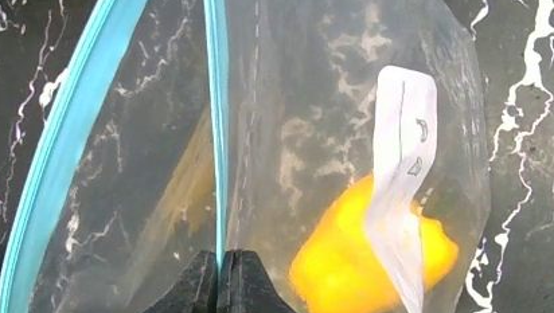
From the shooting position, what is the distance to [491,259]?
0.346 meters

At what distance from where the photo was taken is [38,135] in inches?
18.63

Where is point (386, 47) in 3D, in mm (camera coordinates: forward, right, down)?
(259, 47, -47)

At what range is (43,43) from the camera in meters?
0.481

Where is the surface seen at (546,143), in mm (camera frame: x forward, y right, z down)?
(342, 155, -7)

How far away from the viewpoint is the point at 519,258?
1.118ft

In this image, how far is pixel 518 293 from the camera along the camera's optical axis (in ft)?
1.111

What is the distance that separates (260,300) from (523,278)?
27.8 centimetres

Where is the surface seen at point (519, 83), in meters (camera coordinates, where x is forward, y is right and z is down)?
(0.350, 0.142, -0.042)

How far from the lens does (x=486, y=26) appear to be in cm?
36.0

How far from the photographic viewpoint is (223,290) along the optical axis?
0.125m

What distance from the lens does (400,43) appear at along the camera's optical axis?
25.9cm

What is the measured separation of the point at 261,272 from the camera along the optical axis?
12.8cm
